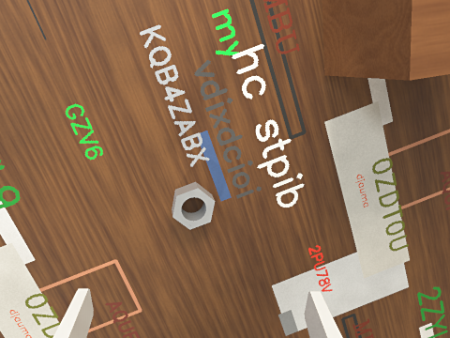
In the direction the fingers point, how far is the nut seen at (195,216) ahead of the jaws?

5.1 cm in the pointing direction.

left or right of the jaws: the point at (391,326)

Right, as far as I can tell.

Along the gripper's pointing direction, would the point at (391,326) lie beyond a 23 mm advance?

yep

